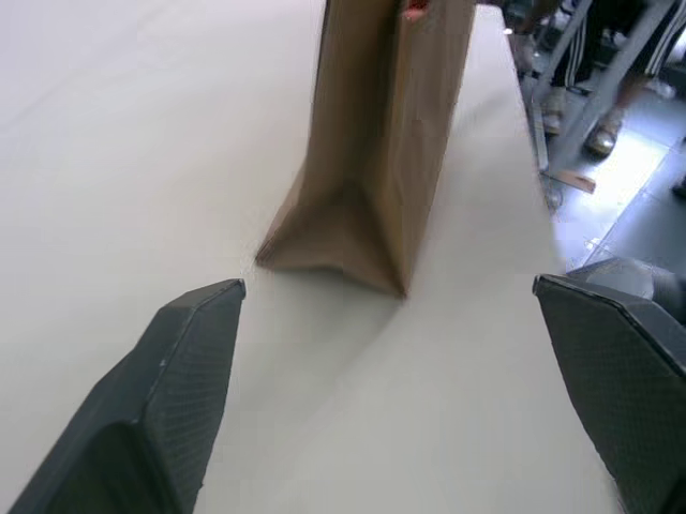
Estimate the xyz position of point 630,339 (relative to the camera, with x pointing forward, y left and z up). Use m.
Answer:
(0.068, -0.047, -0.013)

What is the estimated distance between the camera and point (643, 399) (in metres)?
0.07

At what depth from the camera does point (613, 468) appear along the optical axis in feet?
0.24

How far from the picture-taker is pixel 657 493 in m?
0.06

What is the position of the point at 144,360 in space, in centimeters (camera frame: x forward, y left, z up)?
(6.3, 2.9, -1.5)

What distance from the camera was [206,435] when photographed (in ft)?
0.24

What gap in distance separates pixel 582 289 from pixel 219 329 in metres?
0.07

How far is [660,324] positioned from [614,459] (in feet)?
0.09

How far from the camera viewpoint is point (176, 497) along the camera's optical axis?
0.06 metres

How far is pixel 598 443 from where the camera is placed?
3.13 inches

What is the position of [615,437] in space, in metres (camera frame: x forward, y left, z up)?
(0.073, -0.048, -0.031)

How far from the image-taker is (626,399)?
6.9cm

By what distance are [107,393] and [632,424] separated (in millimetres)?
81

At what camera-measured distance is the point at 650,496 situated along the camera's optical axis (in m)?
0.07

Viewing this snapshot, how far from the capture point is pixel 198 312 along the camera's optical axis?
0.245ft
